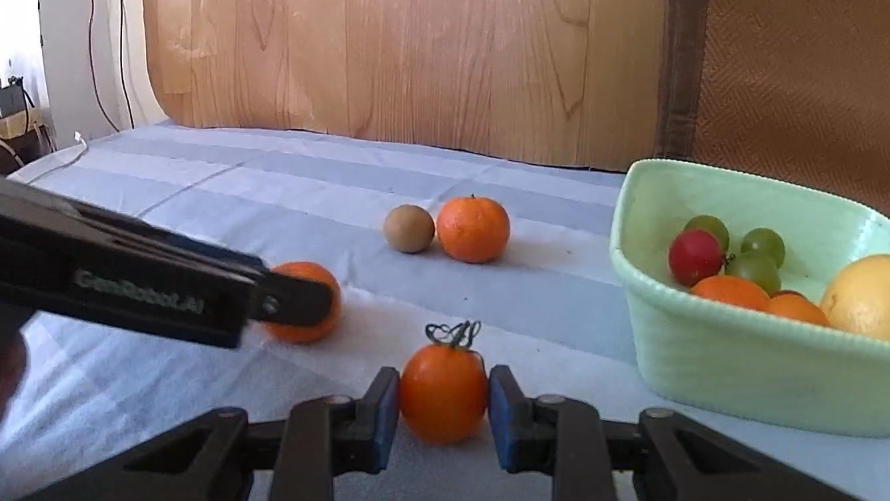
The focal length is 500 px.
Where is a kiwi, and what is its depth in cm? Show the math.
Pixel: (410, 229)
Edge pixels: (383, 229), (435, 229)
Span in the image = 435 - 383 = 52 px
True span ~ 2.9 cm
Depth = focal length * true span / span in the image = 500 * 2.9 / 52 = 27.9 cm
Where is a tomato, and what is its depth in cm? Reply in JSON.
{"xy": [443, 392], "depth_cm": 12.8}
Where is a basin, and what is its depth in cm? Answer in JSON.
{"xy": [787, 374], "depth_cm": 14.0}
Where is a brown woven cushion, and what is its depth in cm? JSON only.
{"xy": [813, 27], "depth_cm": 30.9}
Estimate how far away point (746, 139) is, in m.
0.387
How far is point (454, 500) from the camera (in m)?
0.141
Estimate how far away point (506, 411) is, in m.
0.105
